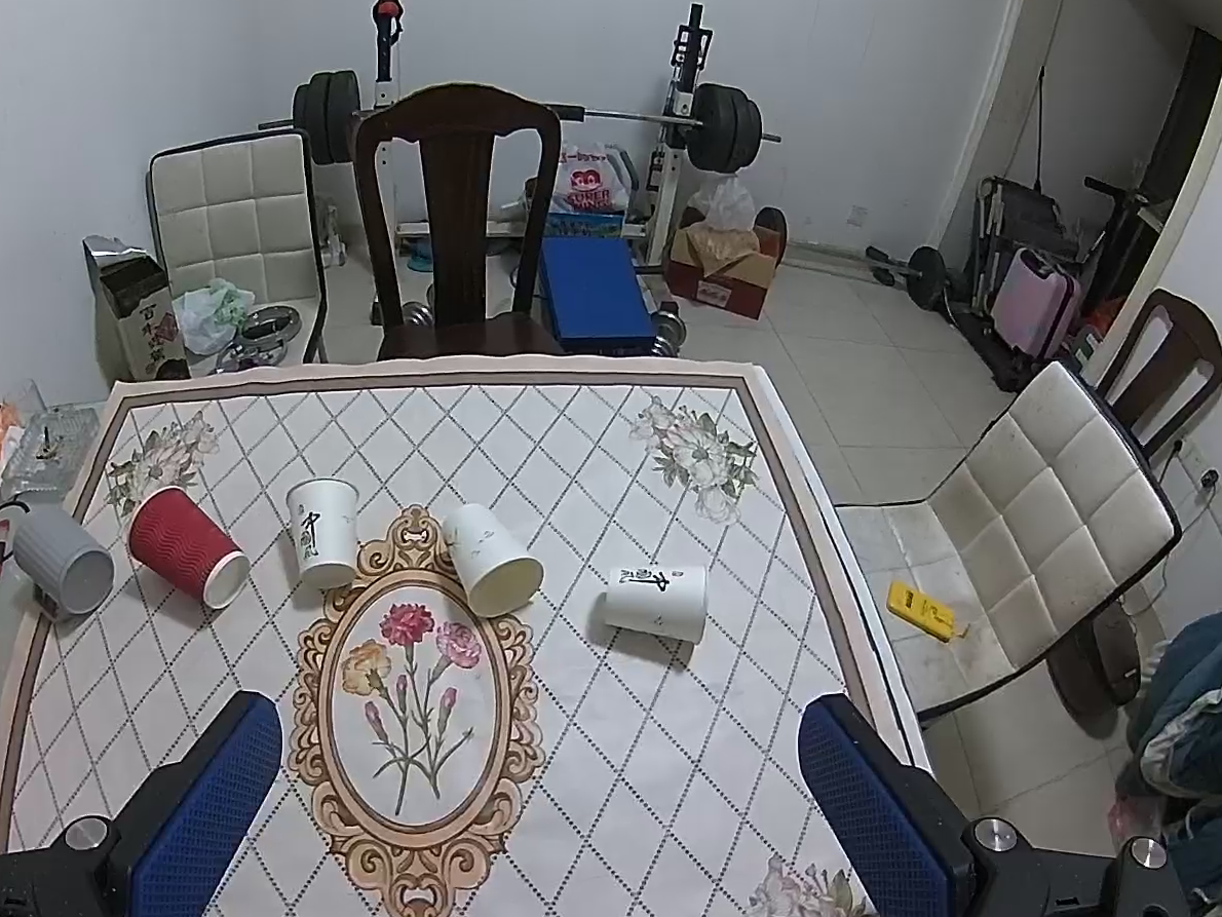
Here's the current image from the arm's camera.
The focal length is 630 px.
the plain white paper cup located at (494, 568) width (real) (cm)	6.1
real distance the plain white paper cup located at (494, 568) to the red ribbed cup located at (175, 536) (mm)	302
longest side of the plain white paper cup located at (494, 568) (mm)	105
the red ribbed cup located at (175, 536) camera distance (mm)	519
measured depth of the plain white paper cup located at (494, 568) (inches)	20.9
